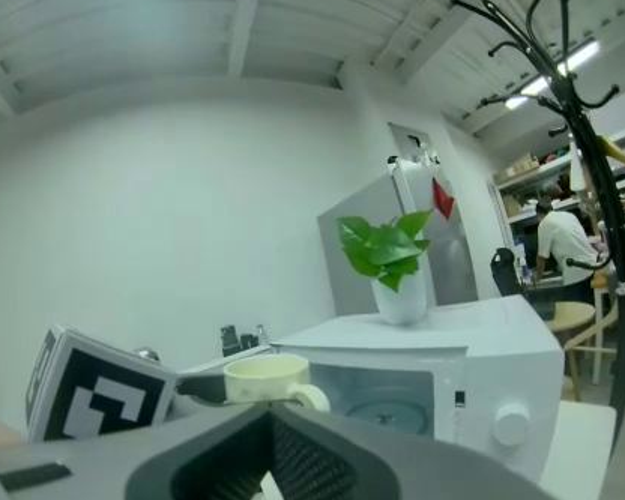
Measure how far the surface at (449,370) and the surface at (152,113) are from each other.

It comes to 66.8 inches.

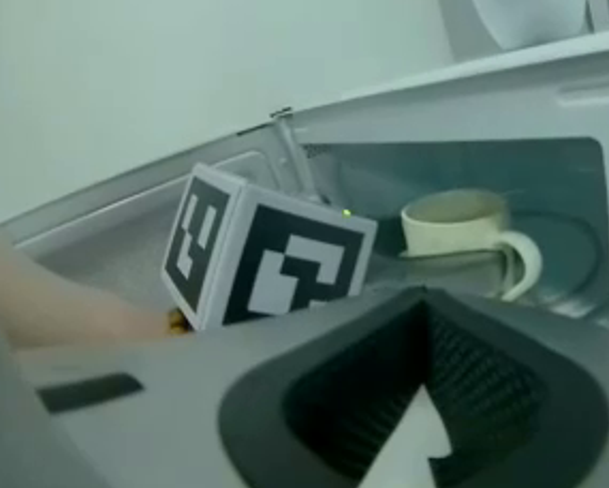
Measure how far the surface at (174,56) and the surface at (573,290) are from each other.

It comes to 41.5 inches.

